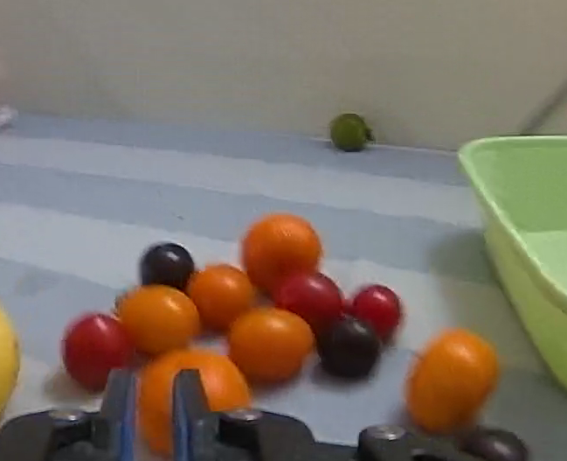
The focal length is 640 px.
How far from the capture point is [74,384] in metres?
0.246

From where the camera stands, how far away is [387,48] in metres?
0.471

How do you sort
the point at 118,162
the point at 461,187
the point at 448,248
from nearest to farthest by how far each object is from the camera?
the point at 448,248 → the point at 461,187 → the point at 118,162

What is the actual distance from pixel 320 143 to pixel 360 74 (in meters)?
0.061

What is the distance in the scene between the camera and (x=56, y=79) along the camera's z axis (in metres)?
0.555

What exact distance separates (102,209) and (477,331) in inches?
9.11

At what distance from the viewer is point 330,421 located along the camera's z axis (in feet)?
0.754

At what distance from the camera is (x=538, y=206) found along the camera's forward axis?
0.348 m

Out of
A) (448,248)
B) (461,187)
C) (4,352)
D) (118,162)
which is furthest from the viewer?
(118,162)

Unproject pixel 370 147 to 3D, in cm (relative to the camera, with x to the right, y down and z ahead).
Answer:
(6.8, -6.2, 49.2)

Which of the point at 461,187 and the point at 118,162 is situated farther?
the point at 118,162

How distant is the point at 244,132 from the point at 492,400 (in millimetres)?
339

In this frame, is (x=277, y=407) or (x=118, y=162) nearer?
(x=277, y=407)

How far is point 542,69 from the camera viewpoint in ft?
1.455

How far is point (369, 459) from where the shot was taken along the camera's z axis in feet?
0.287

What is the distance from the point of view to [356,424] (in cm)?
22.7

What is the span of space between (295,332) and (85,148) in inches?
12.14

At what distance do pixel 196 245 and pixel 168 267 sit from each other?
51 millimetres

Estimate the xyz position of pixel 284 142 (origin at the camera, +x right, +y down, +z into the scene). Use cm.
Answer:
(0.1, -6.8, 50.2)

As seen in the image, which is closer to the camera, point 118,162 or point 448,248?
point 448,248

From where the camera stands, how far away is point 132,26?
51.3 centimetres

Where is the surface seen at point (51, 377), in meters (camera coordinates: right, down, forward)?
(-0.093, 0.060, 0.248)

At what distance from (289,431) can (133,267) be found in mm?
241
